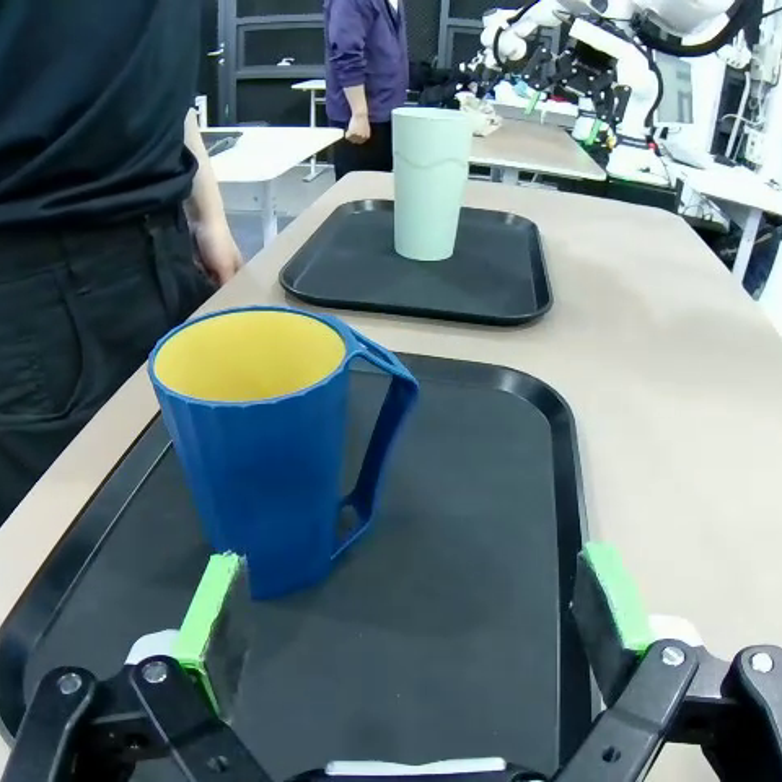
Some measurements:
Q1. Gust hitting the mug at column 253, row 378 on its outward-facing side: would it move right or left in the photo?
A1. right

Q2. Looking from the bottom of the picture upward, is the tall pale mint-green handleless tumbler seen later than the mug?
A2. yes

Q3. Looking from the bottom of the picture upward, is the tall pale mint-green handleless tumbler seen earlier than the mug?
A3. no

Q4. To find the mug in the image after spotting the tall pale mint-green handleless tumbler, should I look left or right?
A4. left

